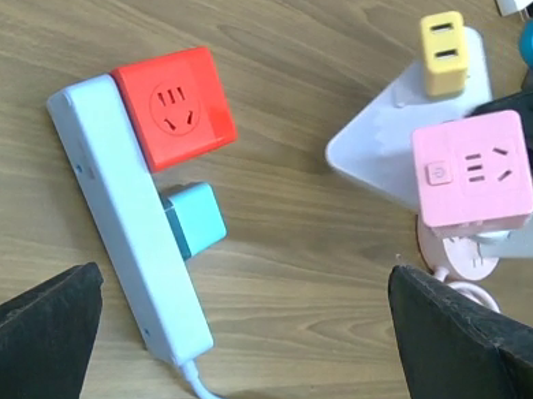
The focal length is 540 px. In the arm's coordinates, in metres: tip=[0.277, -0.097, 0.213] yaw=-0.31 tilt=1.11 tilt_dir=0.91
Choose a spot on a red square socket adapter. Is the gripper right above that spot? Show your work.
Red square socket adapter: pixel (172, 93)
Going straight down, the gripper lands at: (61, 275)
Error right in the picture ≈ 0.040 m
Error up in the picture ≈ 0.100 m
Picture right, in the arm's axes = (cos(yaw), sin(yaw)) = (cos(-0.31), sin(-0.31)) = (0.952, -0.305)
Picture up, in the arm's axes = (-sin(yaw), cos(yaw)) = (0.305, 0.952)
Move = error right × picture right + error up × picture up = 0.040 × (0.952, -0.305) + 0.100 × (0.305, 0.952) = (0.069, 0.083) m
Target = tip + move = (0.277, -0.097) + (0.069, 0.083) = (0.346, -0.014) m
Distance to move = √(0.069² + 0.083²) = 0.108 m
Lined up (within 0.02 m)? 0.108 ≥ 0.02, so no
